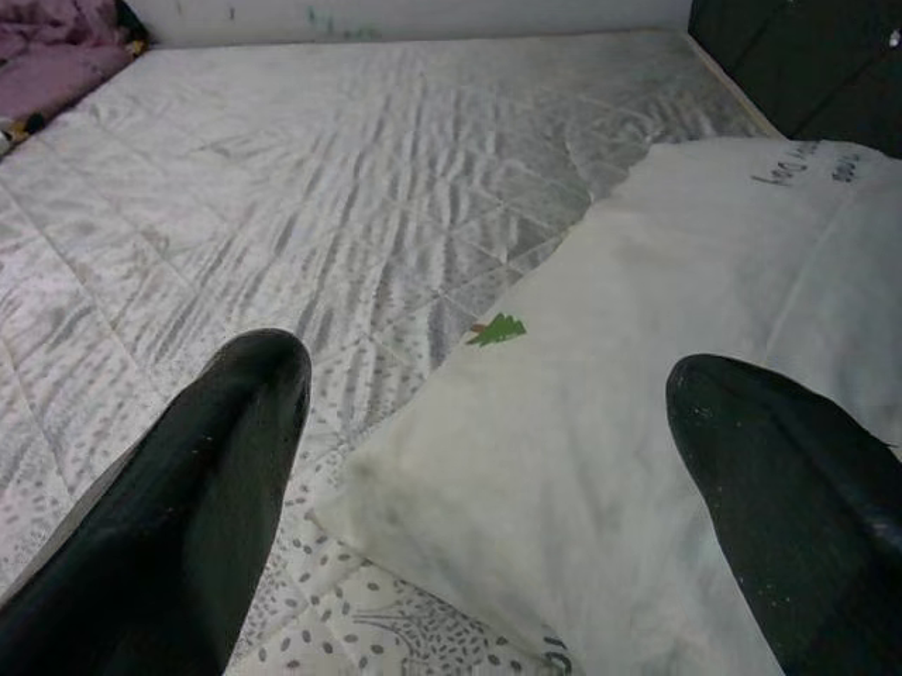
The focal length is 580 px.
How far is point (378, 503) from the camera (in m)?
0.371
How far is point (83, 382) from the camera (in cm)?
55.3
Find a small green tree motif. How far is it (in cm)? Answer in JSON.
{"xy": [502, 327], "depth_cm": 41.1}
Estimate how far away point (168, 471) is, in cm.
6.2
